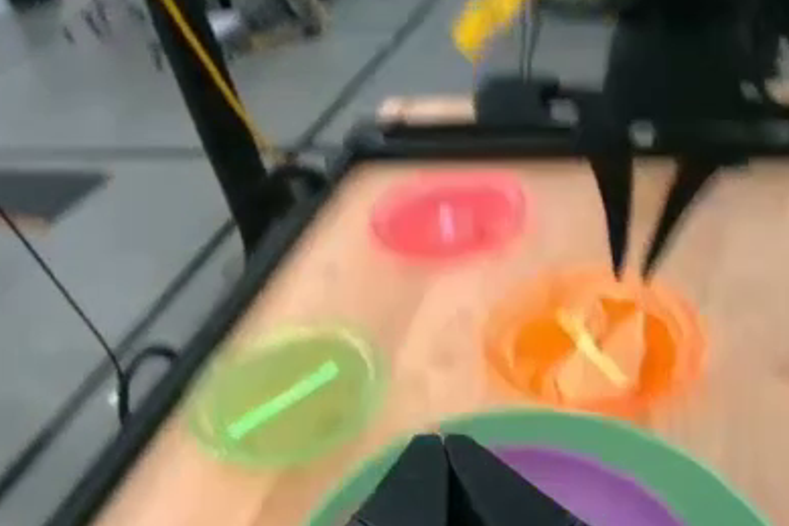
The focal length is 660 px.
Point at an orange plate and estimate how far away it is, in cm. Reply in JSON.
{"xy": [593, 338], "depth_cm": 50.0}
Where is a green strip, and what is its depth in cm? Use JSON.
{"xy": [264, 413], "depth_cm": 50.7}
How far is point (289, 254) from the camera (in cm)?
67.0
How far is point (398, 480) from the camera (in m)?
0.09
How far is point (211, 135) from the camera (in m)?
1.64
